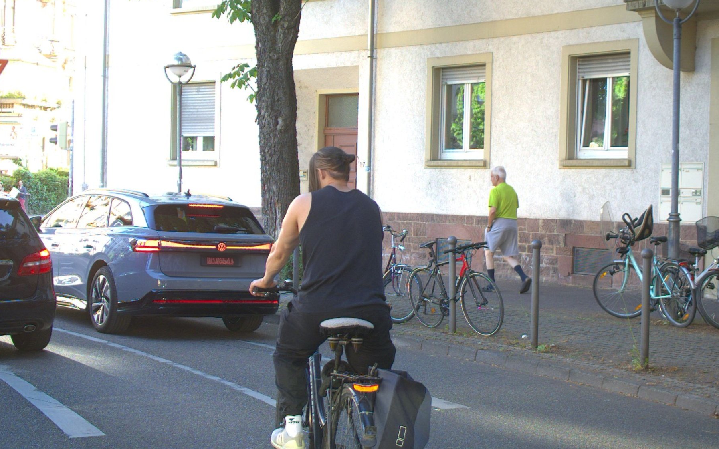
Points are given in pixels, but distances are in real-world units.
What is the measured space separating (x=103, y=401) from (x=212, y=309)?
4103 mm

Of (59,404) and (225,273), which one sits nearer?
(59,404)

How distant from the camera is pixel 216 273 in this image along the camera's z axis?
46.0 ft

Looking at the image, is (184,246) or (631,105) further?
(631,105)

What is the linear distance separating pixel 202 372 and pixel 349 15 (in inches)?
540

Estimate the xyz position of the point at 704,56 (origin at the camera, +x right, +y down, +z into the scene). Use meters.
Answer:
(4.59, -2.22, 18.31)

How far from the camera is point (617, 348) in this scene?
526 inches

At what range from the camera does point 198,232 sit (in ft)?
46.1

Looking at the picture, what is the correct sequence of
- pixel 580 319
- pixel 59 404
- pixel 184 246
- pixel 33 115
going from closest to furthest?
1. pixel 59 404
2. pixel 184 246
3. pixel 580 319
4. pixel 33 115

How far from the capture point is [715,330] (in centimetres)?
1465

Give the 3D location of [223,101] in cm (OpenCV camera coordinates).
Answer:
(-267, -239, 2691)

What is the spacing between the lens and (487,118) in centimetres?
2625

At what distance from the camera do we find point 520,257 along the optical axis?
63.2 ft

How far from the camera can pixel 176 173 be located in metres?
27.5

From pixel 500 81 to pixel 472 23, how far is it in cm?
119

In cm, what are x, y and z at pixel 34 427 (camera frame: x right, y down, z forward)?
(-210, 130, 887)

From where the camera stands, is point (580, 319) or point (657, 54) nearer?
point (580, 319)

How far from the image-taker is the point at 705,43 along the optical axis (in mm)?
18305

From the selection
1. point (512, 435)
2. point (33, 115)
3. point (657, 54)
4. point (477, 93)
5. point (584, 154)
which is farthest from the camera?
point (33, 115)

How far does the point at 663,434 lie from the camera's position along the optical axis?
9.18 m

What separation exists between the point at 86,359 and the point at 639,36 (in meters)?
10.3

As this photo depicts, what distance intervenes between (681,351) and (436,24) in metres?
11.0

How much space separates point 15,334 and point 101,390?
5.85 feet
